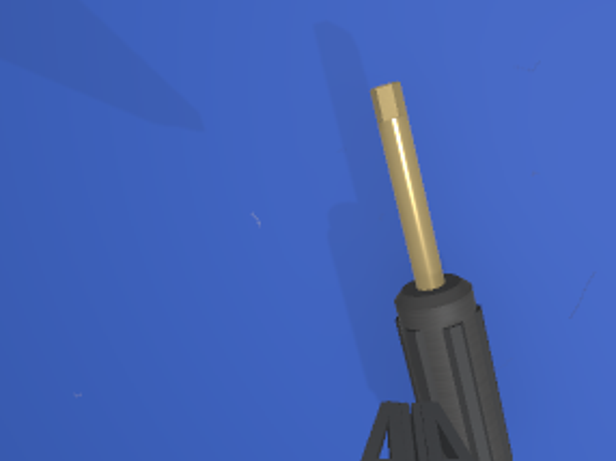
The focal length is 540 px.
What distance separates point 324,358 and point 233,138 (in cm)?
8.7

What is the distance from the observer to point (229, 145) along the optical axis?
0.189 meters

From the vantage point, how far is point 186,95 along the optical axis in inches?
7.41

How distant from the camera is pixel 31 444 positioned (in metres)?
0.246

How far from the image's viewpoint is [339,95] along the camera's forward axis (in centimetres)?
17.7

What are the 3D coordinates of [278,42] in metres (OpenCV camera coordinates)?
(-0.009, -0.061, 0.177)

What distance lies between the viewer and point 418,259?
0.544 feet

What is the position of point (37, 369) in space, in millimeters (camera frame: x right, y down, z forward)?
(-114, 59, 234)

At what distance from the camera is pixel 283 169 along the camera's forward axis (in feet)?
0.613

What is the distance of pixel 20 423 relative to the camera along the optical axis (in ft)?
0.800

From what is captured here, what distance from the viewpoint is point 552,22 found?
0.157 metres
